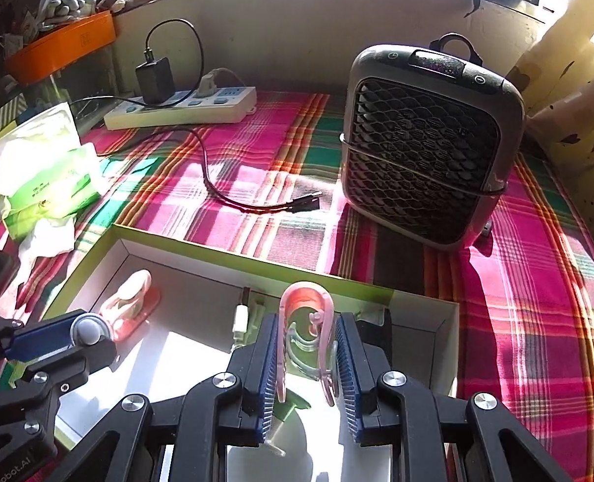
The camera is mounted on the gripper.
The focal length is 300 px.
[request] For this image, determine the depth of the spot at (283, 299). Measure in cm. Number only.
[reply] 11.8
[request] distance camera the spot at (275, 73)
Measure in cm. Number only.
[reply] 47.9
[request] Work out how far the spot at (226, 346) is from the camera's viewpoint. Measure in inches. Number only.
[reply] 6.7
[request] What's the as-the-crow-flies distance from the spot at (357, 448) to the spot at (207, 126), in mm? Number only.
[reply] 385
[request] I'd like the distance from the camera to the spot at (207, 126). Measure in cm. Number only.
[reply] 36.9
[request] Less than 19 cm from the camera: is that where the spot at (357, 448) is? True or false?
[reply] True.
